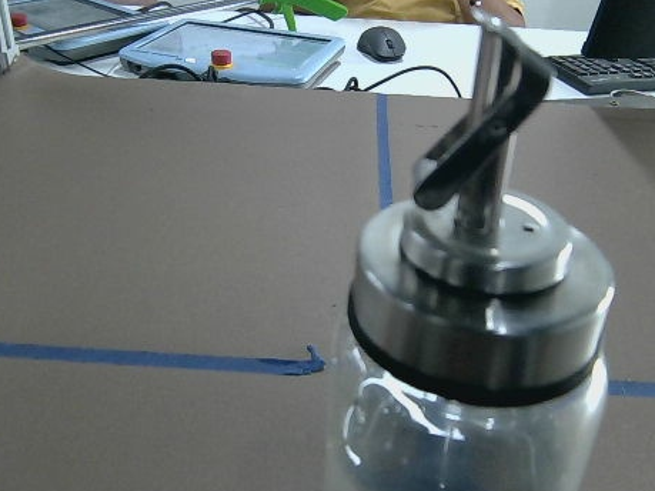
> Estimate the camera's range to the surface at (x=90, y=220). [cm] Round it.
44 centimetres.
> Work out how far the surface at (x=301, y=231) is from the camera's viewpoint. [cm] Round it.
45 centimetres.
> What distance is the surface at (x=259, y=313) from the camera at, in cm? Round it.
37 centimetres.
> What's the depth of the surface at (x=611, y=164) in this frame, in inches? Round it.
22 inches.
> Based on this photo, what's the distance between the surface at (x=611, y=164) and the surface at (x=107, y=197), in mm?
411 millimetres.
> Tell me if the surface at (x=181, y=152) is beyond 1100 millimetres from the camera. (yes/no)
No.
